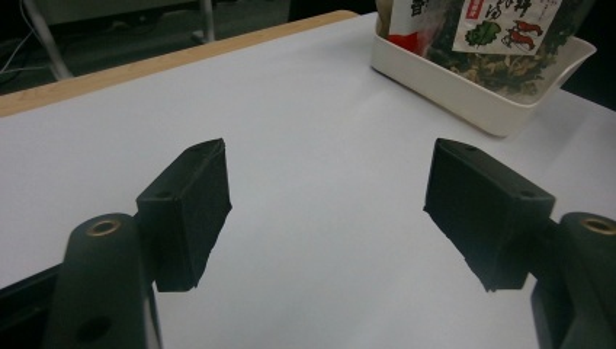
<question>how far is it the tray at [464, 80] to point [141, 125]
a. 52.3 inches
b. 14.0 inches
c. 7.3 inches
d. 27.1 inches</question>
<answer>b</answer>
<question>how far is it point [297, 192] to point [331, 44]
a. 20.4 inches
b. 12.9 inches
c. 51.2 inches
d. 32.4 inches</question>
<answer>b</answer>
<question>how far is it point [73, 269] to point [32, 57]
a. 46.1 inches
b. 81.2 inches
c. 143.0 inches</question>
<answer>b</answer>
